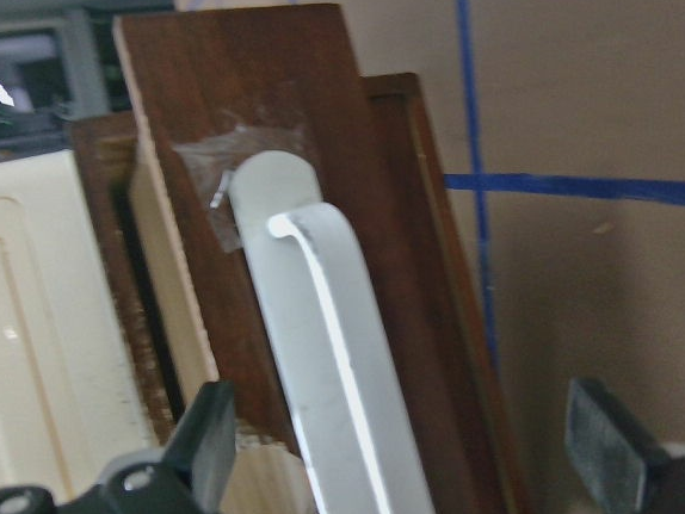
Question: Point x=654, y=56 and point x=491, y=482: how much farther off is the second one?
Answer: Looks like 131 mm.

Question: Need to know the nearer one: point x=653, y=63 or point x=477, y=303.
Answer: The closer one is point x=653, y=63.

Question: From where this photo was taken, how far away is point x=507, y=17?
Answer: It's about 253 mm away.

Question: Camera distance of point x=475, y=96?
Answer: Around 288 mm.

